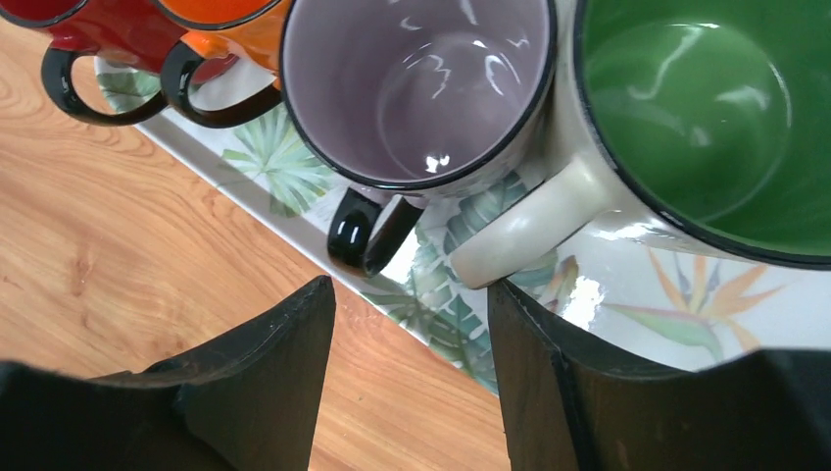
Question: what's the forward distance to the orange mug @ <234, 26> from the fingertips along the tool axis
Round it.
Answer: The orange mug @ <234, 26>: 3 in.

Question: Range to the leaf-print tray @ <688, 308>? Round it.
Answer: Estimated at 7 in.

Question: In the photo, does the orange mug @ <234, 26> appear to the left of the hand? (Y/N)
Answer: Y.

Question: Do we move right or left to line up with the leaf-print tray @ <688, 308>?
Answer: Going by the photo, right.

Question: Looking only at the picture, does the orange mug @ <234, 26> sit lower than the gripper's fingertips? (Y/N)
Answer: N.

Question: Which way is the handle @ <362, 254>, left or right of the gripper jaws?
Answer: Confirmed: left.

